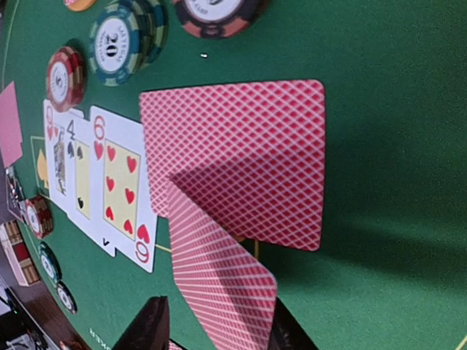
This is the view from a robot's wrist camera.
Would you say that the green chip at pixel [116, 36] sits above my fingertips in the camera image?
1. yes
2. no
1
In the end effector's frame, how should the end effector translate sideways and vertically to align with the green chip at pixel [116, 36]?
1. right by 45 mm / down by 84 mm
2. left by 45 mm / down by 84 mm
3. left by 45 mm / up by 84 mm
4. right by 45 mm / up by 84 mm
3
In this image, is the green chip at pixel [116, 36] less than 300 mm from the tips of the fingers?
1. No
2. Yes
2
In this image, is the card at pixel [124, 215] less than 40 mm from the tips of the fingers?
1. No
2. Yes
1
